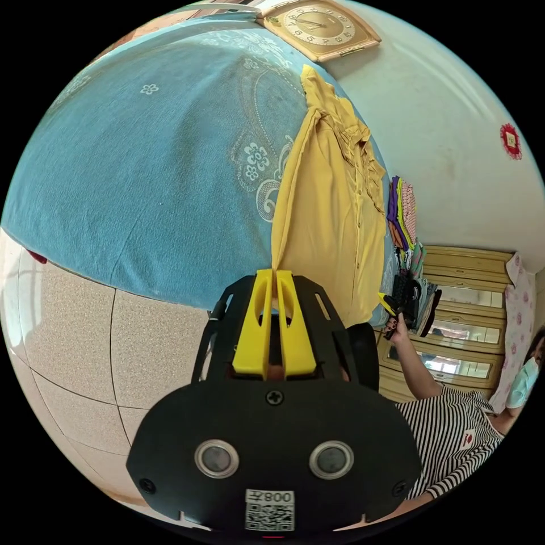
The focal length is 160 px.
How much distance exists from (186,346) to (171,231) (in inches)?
30.44

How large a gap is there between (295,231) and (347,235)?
0.192 metres

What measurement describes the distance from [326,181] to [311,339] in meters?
0.304

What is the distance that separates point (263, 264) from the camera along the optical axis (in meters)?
0.201

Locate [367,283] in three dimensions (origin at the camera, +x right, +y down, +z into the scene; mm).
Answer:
(318, 26, 502)

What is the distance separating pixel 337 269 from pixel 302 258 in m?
0.129

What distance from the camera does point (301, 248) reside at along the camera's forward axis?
250mm

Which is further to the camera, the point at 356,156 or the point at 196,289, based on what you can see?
the point at 356,156

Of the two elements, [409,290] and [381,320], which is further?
[409,290]

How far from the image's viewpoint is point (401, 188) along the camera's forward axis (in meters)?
0.727

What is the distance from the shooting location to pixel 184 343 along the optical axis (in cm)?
67.6

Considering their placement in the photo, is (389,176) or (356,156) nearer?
(356,156)

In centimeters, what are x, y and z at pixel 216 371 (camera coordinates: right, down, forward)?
(-2.6, 4.1, 5.8)

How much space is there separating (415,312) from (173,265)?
1366 mm

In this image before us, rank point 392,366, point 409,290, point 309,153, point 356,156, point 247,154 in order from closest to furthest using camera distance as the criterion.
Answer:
point 247,154
point 309,153
point 356,156
point 409,290
point 392,366

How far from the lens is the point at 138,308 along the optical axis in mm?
521

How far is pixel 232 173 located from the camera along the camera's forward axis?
0.158 meters

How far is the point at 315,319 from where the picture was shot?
8.2 cm

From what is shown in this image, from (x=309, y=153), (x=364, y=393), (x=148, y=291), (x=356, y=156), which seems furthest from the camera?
(x=356, y=156)

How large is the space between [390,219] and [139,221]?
1048mm

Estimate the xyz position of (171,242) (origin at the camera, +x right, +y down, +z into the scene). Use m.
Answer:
(-0.097, -0.031, 0.126)

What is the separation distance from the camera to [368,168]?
19.08 inches

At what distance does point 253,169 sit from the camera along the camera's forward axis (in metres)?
0.177
